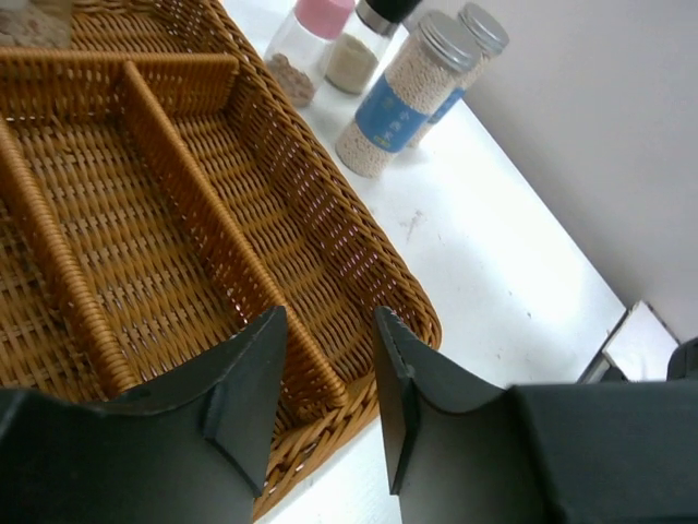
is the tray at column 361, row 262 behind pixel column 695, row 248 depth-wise no
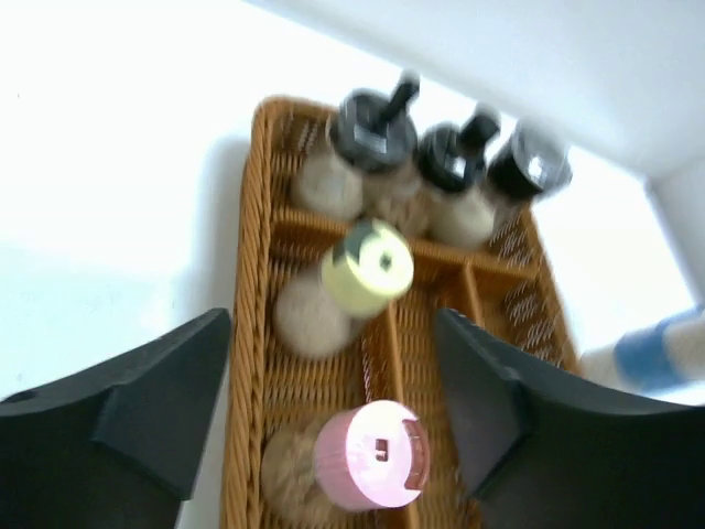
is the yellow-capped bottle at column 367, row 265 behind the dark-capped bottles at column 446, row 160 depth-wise no
